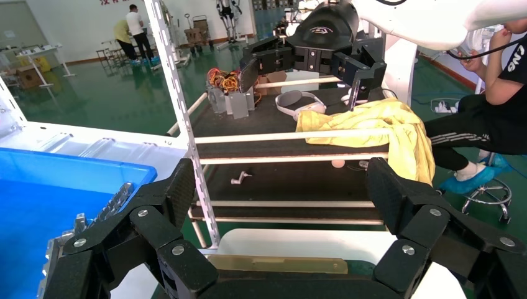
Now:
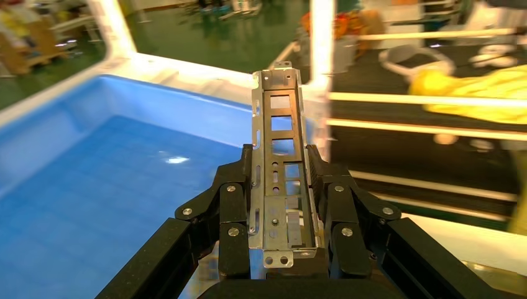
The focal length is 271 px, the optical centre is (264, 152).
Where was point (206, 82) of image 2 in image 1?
[94, 142]
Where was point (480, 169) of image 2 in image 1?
[365, 185]
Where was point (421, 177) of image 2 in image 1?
[321, 198]
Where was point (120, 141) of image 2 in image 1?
[1, 201]
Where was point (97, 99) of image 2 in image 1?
out of view
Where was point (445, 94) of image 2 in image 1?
[316, 129]
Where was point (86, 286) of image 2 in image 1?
out of view
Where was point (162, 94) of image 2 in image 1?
[41, 159]
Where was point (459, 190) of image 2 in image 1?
[350, 204]
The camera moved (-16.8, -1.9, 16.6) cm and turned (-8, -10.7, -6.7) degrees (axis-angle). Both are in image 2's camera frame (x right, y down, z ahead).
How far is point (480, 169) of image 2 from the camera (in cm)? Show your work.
Same point in image 1: (365, 185)
Lens distortion: small
Corrected for the turn = (365, 185) rotated by (8, 10.7, 6.7) degrees = (423, 164)
Shift in x = 423 - 480 = -57 px
Pixels from centre = 423 - 264 = 159 px
Depth = (focal length * move right - pixels from centre * move ahead) / shift = (271 * (-16.8) - 159 * 16.6) / (-57) = (-4552.8 - 2639.4) / (-57) = -7192.2 / (-57) = 126.2 cm
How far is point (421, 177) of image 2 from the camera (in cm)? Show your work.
Same point in image 1: (321, 198)
Lens distortion: small
Corrected for the turn = (321, 198) rotated by (8, 10.7, 6.7) degrees = (371, 171)
Shift in x = 371 - 421 = -50 px
Pixels from centre = 371 - 264 = 107 px
Depth = (focal length * move right - pixels from centre * move ahead) / shift = (271 * (-16.8) - 107 * 16.6) / (-50) = (-4552.8 - 1776.2) / (-50) = -6329 / (-50) = 126.6 cm
